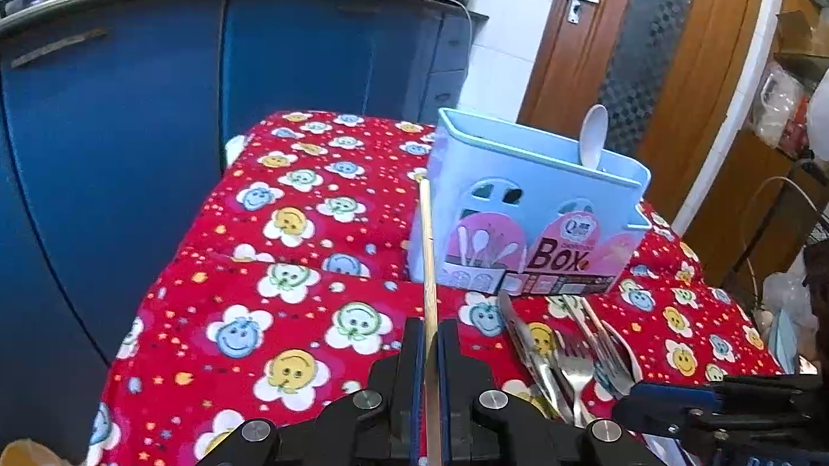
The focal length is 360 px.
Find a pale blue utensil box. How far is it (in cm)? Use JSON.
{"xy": [530, 216], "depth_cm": 22.8}
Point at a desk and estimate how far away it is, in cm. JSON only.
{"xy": [209, 303], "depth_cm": 19.2}
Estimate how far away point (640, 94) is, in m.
1.249
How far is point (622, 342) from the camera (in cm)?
23.2
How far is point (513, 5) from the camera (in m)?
1.301
